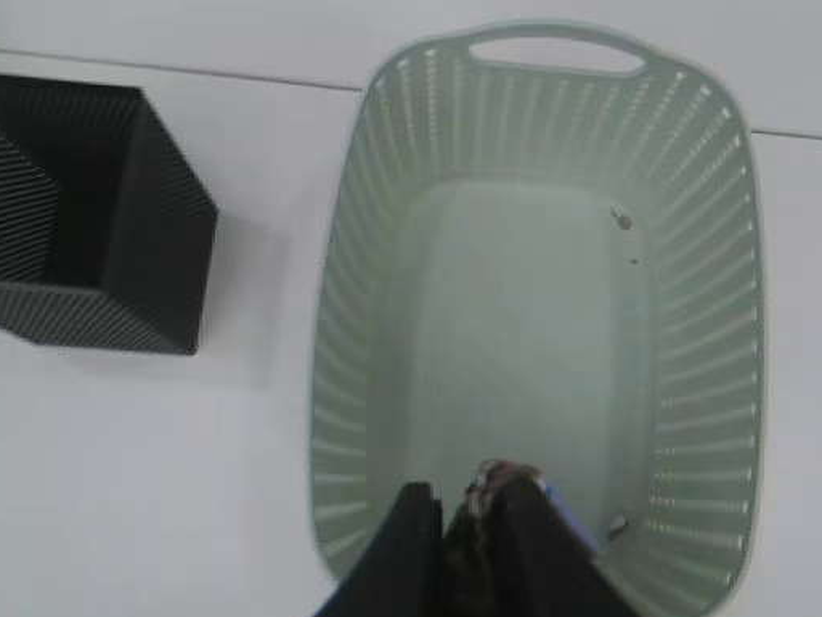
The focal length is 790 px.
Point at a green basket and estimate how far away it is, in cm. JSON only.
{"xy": [541, 299], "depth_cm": 36.9}
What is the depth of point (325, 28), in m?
0.397
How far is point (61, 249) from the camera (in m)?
0.359
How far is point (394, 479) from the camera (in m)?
0.344
